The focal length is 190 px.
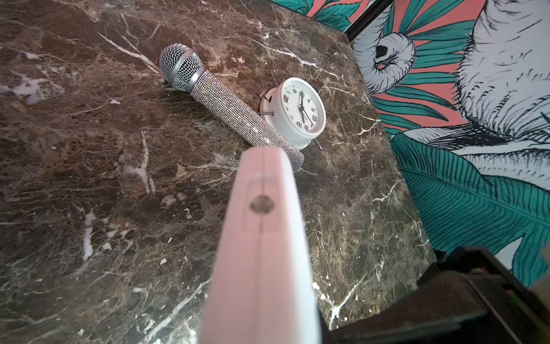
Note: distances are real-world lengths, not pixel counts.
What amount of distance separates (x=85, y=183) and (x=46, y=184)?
26mm

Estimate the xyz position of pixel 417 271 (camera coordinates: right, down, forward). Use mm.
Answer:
(354, 236, 460)

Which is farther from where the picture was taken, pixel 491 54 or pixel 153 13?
pixel 491 54

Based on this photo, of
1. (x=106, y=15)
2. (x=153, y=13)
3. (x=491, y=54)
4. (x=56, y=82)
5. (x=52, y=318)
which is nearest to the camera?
(x=52, y=318)

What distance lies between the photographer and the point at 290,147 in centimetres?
29.7

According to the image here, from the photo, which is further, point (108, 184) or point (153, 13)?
point (153, 13)

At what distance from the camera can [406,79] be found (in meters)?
0.591

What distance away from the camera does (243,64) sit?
1.143ft

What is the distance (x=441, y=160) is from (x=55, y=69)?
80.1 centimetres

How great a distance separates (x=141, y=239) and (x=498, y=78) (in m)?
0.759

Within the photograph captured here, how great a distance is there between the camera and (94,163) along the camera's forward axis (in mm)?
196

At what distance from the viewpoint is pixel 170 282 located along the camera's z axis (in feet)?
0.663

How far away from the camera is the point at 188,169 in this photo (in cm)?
24.5

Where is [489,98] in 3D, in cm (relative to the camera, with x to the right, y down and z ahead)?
(53.2, -15.0, 46.4)

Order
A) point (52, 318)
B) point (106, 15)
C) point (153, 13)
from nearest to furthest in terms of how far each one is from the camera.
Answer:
point (52, 318)
point (106, 15)
point (153, 13)

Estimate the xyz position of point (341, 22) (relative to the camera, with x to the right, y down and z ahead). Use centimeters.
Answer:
(24.2, -44.7, 64.2)

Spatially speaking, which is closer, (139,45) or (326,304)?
(139,45)

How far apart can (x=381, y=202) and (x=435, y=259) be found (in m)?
0.252

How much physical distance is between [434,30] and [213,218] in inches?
28.41

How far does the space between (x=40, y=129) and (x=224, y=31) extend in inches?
11.33

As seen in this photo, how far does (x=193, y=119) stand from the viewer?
0.876ft

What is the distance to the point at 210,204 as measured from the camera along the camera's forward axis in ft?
0.810

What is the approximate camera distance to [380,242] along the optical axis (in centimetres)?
41.8
